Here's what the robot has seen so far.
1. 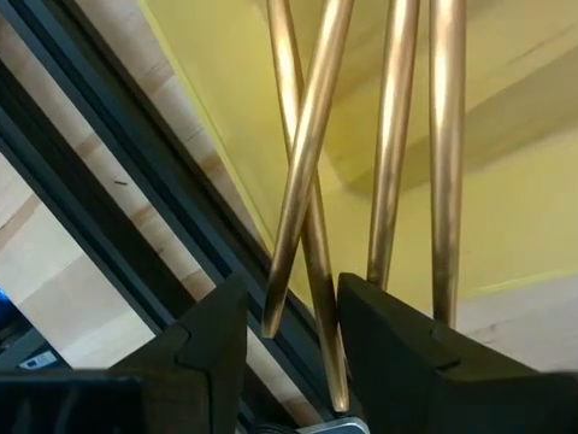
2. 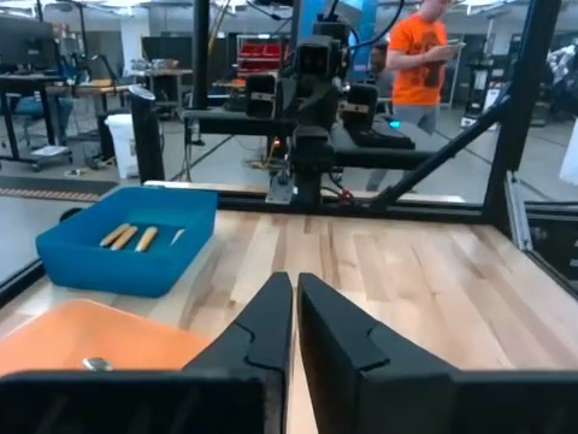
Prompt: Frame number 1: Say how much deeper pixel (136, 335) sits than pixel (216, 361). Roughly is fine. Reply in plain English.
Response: It's 7 inches deeper.

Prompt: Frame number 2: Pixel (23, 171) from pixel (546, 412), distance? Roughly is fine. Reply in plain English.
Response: Estimated: 188 inches.

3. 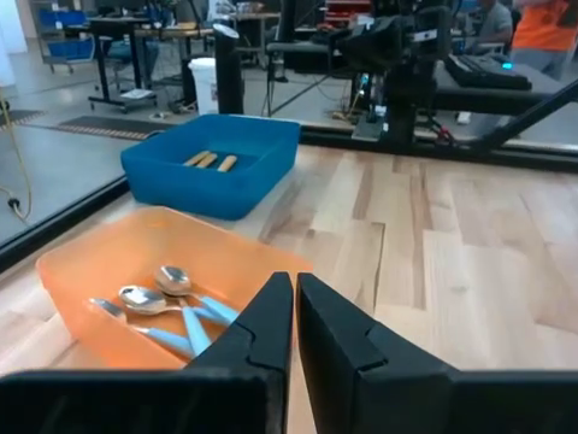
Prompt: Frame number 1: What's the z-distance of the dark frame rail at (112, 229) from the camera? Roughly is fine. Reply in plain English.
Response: It's 8 inches away.

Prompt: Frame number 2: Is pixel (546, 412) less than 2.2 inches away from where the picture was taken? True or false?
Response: True

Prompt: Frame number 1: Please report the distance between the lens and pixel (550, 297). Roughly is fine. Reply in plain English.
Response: 6 inches, roughly.

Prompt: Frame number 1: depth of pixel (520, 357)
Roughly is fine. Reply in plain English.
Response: Pixel (520, 357) sits about 7 inches away.

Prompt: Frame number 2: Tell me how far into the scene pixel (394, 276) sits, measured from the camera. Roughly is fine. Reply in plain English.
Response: The camera is 23 inches from pixel (394, 276).

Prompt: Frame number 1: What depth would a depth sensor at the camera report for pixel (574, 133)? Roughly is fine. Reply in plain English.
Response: It's roughly 6 inches from the lens.

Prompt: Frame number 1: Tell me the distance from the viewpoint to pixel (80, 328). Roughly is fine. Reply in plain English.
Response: 10 inches.

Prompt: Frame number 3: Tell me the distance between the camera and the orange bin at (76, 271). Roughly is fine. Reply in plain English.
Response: Around 12 inches.

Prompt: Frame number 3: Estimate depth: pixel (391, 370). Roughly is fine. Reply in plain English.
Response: It's 2 inches away.

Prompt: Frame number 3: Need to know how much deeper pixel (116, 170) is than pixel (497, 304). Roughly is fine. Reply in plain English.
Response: Looks like 97 inches.

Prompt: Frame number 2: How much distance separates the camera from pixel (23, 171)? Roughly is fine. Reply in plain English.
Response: Somewhere near 152 inches.

